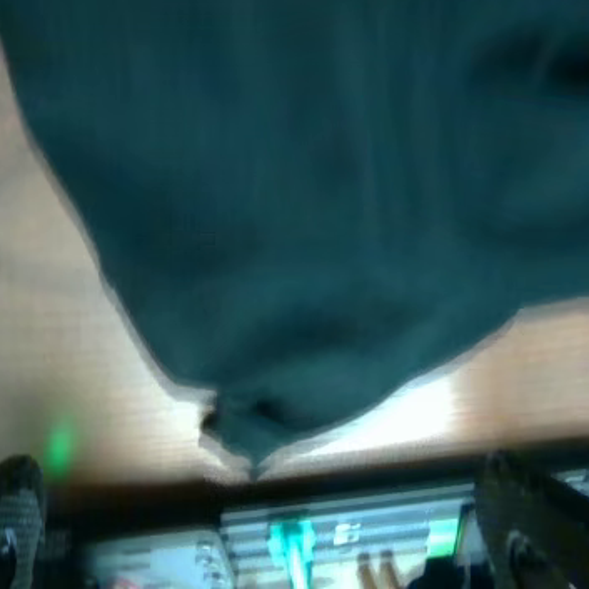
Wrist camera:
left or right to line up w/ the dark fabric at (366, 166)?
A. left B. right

B

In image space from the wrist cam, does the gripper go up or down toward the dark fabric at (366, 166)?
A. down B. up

B

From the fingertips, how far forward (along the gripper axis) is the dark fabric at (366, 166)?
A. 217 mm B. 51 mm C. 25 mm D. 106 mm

D

